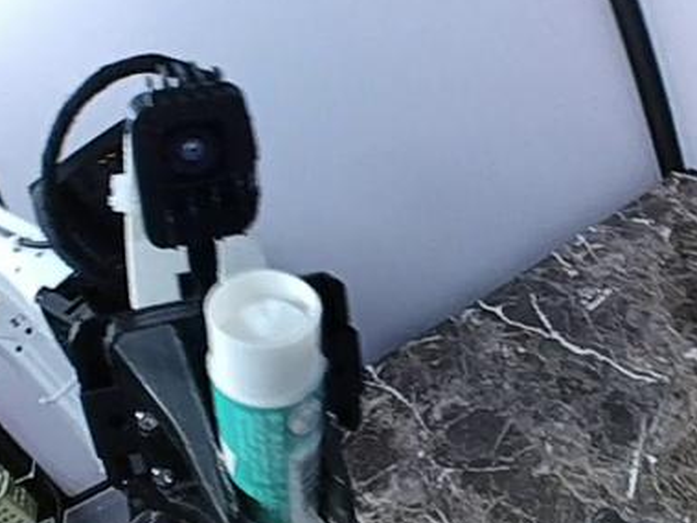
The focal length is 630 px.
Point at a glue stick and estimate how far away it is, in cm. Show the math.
Position in the image: (263, 315)
Opposite edges: (214, 413), (323, 406)
Size in the image = sqrt((323 - 214)^2 + (413 - 406)^2) = 109 px
Actual size ≈ 2.2 cm
Distance from the camera = focal length * actual size / size in the image = 630 * 2.2 / 109 = 12.7 cm
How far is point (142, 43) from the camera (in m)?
0.627
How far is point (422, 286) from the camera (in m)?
0.809
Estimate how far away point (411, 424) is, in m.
0.645
